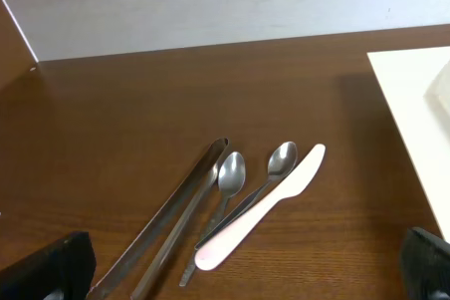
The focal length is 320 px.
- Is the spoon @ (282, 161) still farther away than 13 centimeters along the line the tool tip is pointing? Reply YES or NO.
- YES
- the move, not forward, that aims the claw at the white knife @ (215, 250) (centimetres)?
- Jog 2.6 centimeters left and 12.8 centimeters down.
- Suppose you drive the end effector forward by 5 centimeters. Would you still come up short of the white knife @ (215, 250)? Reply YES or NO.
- YES
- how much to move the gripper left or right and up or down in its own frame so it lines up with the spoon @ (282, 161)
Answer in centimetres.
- Shift 3.4 centimeters right and 9.3 centimeters down.
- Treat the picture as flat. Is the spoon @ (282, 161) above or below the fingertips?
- In the picture, the spoon @ (282, 161) is above the fingertips.
